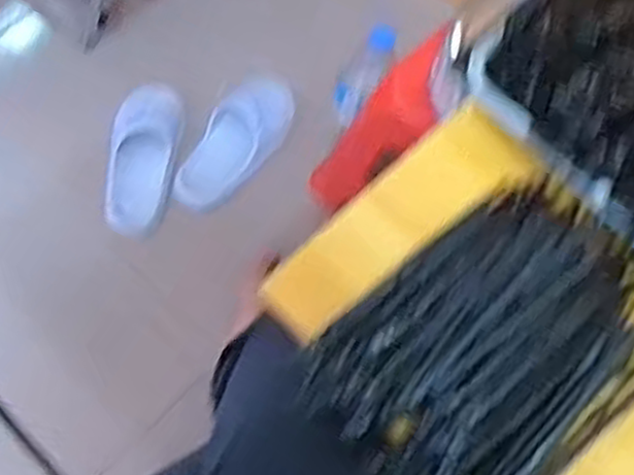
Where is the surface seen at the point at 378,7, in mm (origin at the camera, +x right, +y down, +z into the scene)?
(92, -350, 1146)

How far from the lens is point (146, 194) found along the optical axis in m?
1.023

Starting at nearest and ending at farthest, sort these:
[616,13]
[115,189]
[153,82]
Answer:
1. [616,13]
2. [115,189]
3. [153,82]

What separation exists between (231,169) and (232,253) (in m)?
0.120

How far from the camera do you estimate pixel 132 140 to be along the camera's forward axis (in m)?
1.022

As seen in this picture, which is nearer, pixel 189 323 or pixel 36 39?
pixel 189 323

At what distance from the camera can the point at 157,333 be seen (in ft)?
3.409

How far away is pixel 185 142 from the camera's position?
3.442ft

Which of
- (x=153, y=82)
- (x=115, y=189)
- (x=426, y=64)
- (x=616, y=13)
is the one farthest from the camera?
(x=153, y=82)

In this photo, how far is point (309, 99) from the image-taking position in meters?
1.164

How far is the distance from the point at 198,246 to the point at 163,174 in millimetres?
113

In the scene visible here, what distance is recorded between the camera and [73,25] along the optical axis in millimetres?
1131

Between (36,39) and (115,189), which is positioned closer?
(115,189)

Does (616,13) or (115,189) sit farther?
(115,189)

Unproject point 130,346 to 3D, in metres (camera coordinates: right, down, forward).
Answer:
(-0.257, 0.150, 1.024)

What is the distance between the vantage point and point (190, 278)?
105.2 centimetres

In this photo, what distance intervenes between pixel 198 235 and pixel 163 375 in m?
0.199

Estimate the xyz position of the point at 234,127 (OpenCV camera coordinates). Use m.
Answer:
(-0.118, -0.157, 1.060)

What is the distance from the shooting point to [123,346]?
40.14 inches

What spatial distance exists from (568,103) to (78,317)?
692 millimetres

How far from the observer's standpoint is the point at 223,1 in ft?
3.778

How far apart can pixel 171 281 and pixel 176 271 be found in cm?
1.6

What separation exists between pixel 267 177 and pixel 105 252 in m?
0.251
